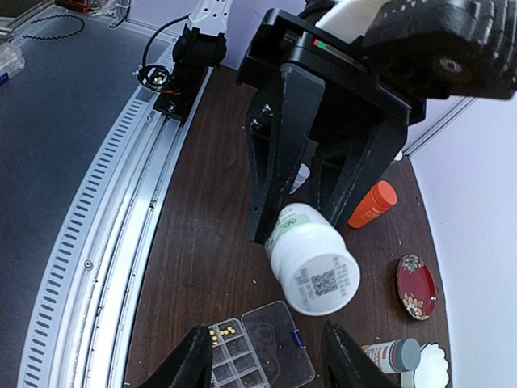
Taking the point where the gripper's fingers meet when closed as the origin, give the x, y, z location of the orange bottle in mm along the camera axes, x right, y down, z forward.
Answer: (204, -30, 390)
